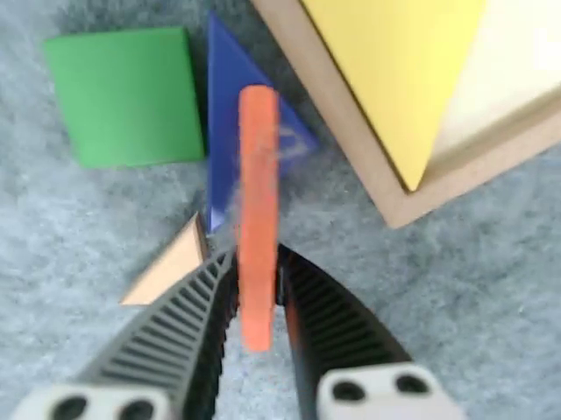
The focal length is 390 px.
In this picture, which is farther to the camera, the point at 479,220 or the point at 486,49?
the point at 479,220

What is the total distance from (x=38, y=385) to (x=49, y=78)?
0.455 feet

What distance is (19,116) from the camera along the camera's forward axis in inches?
4.67

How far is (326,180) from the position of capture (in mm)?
135

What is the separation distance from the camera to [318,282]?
110mm

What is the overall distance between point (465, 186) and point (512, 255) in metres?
0.047

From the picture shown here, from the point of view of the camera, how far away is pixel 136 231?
14.0cm

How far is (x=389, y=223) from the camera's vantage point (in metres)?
0.134

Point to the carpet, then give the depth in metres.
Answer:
[465,316], 0.170 metres

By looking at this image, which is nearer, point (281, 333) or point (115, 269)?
point (115, 269)

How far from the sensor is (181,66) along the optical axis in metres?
0.104

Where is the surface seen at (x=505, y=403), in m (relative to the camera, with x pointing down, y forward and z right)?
(0.098, 0.201, 0.115)

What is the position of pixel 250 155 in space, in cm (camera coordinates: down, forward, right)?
(-1.5, 10.2, -0.8)

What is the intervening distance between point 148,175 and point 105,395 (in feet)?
0.247

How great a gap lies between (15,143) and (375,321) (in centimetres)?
11.8

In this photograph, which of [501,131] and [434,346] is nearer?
[501,131]

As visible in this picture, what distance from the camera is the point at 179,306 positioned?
98mm

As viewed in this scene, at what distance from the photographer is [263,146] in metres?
0.102
